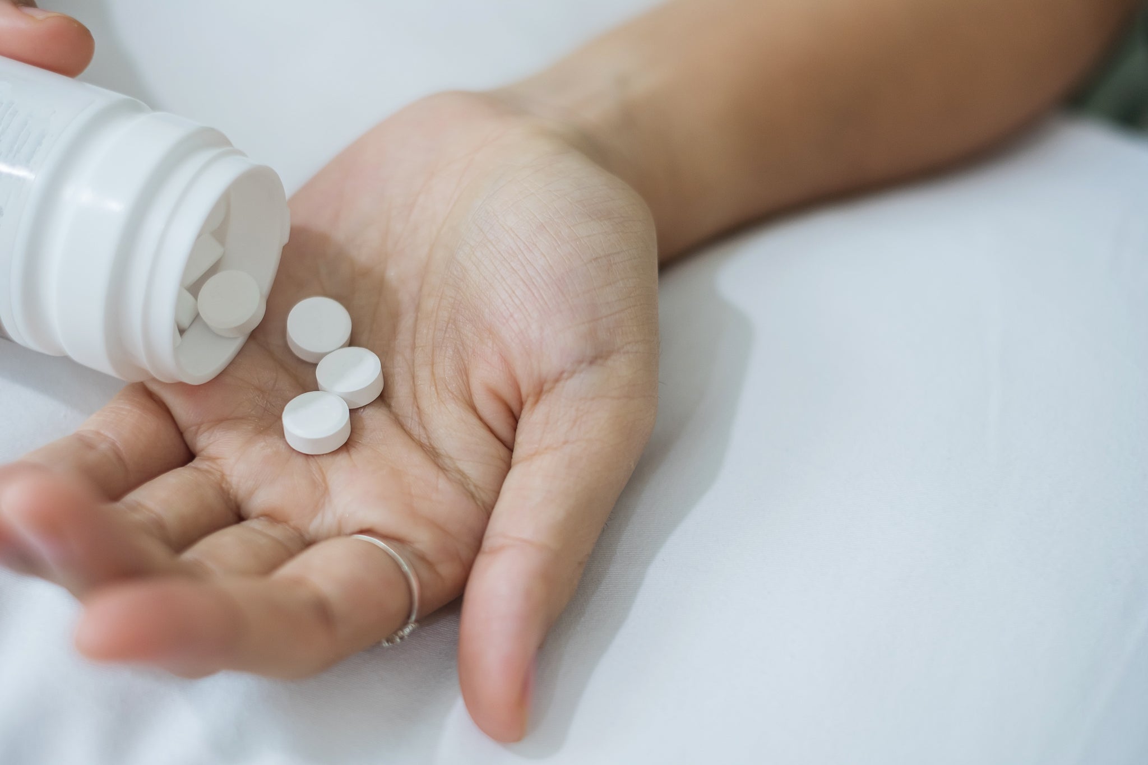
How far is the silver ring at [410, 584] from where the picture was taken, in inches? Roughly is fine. In camera coordinates, the silver ring at [410, 584] has a depth of 7 in.
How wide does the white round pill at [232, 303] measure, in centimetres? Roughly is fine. The estimated width of the white round pill at [232, 303] is 1 cm.
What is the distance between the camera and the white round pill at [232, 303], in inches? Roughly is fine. The z-distance from the camera to the white round pill at [232, 303] is 8 in.
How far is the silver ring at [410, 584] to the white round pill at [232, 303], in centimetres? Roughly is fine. The vector from the silver ring at [410, 584] to the white round pill at [232, 303] has a length of 6 cm.
